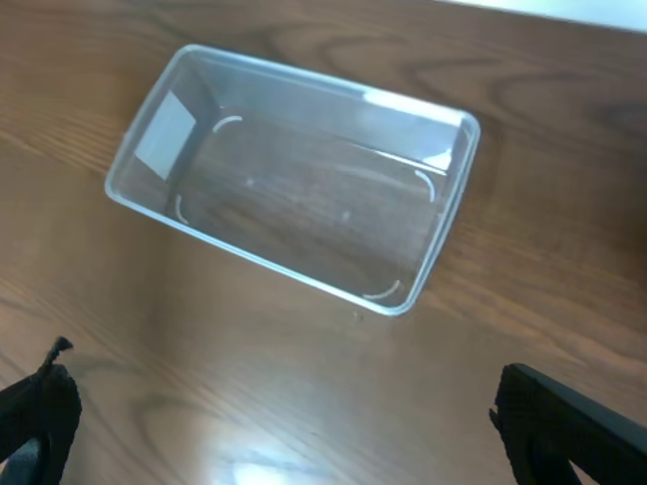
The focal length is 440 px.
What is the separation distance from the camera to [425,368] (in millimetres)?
419

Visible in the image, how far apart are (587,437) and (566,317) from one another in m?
0.39

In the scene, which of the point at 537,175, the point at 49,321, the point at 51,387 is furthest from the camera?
the point at 49,321

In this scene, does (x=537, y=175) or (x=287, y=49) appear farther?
(x=287, y=49)

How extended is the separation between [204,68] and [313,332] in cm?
30.5

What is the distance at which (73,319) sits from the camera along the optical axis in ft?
1.60

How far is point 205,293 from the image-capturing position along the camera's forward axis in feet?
1.55

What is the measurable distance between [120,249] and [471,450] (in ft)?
1.39

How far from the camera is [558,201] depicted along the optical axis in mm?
444

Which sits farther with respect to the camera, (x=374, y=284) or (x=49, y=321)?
(x=49, y=321)

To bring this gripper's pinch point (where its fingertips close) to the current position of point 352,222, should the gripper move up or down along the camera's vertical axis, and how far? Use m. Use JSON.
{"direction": "up", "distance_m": 0.055}

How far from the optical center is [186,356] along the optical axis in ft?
1.50

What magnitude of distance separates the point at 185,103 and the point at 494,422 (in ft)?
1.44

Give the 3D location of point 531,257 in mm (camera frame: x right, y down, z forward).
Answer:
(196, 15, 433)

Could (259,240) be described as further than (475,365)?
Yes

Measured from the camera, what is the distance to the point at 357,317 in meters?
0.44

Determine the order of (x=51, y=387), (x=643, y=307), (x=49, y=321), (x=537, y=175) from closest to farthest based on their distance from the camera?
(x=51, y=387)
(x=643, y=307)
(x=537, y=175)
(x=49, y=321)

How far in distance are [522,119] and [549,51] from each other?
3.37 inches

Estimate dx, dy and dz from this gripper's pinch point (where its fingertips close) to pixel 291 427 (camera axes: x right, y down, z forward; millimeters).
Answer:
(-22, 145, 327)

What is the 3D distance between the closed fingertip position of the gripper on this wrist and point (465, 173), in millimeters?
311

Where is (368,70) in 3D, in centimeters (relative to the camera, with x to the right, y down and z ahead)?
(5.2, -20.1, 51.8)

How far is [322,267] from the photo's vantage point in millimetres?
460

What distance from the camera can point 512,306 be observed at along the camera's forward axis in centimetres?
42.3

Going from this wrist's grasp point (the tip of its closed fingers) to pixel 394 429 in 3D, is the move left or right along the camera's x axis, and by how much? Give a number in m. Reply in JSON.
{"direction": "right", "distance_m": 0.073}

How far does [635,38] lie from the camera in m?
0.48

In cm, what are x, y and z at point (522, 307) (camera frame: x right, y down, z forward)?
(18.2, 6.0, 42.2)

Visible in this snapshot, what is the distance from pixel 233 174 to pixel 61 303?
260 mm
